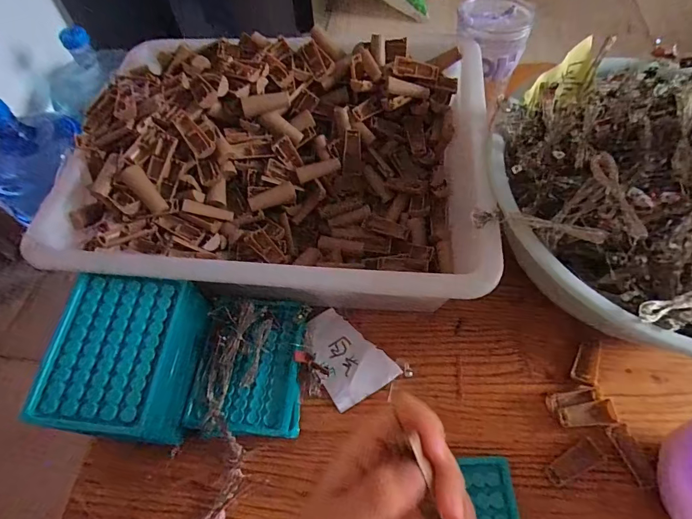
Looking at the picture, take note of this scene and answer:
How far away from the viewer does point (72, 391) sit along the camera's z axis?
0.32 m

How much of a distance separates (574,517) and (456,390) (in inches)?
5.17

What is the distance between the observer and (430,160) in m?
0.46

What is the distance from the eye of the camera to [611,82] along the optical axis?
0.45 metres

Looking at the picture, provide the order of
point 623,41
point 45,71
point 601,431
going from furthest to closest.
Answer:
point 623,41 > point 45,71 > point 601,431

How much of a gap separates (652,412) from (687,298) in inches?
5.20

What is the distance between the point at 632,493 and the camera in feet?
1.14

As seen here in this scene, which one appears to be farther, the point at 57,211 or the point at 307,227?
the point at 307,227

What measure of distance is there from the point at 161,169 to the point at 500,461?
0.41 meters

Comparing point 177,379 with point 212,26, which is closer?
point 177,379

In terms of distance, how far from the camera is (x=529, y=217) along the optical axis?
0.34 meters

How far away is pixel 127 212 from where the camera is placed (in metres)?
0.38

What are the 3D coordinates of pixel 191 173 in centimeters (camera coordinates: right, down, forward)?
(-15.5, -8.7, 41.3)

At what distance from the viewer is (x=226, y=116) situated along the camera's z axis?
0.43m

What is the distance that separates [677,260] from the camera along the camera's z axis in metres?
0.30

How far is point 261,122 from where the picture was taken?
17.19 inches

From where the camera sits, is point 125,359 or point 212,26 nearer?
point 125,359

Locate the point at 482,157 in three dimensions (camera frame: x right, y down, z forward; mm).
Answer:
(123, -93, 378)

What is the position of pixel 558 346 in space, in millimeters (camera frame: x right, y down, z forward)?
(207, 85, 407)

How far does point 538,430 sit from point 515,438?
0.071 feet

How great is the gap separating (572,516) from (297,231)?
354 mm

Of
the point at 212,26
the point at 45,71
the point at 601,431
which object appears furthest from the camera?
the point at 212,26

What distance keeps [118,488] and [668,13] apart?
1912 mm
